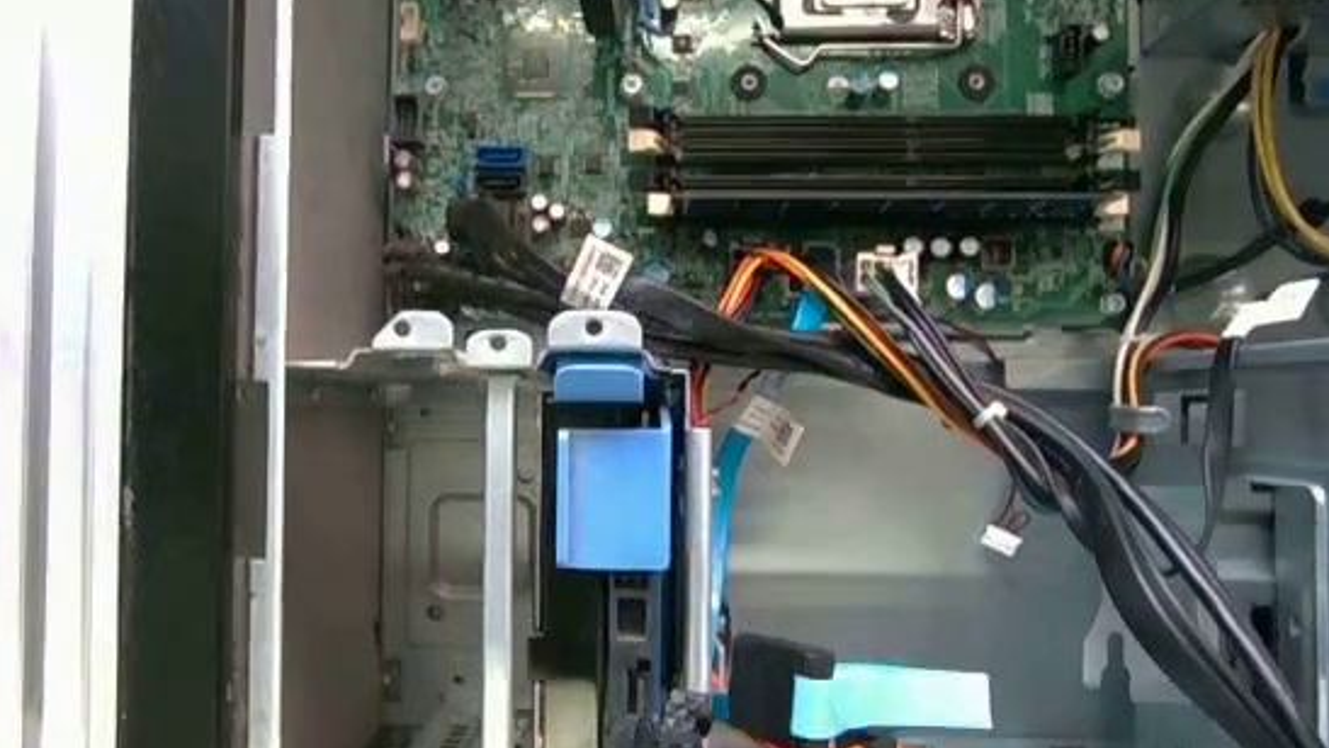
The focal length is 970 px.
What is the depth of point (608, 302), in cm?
25.1
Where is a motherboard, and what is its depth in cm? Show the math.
Pixel: (710, 23)
Edge pixels: (394, 59), (1128, 59)
Size in pixels = 1128 − 394 = 734 px
Physical size ≈ 24.3 cm
Depth = focal length × physical size ÷ size in pixels = 970 × 24.3 ÷ 734 = 32.1 cm
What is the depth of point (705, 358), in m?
0.26
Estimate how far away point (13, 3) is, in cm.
35.2
